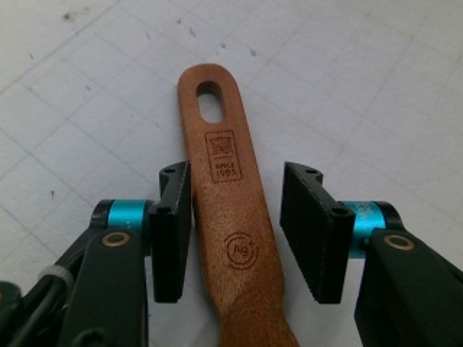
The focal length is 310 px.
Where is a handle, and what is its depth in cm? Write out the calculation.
Position in the image: (242, 265)
Edge pixels: (195, 217), (264, 201)
Span in pixels = √((264 - 195)² + (217 - 201)²) = 71 px
True span ≈ 2.1 cm
Distance = focal length · true span / span in pixels = 310 · 2.1 / 71 = 9.2 cm
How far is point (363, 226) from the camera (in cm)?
7.1
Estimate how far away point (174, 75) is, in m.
0.14
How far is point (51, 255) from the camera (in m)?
0.10
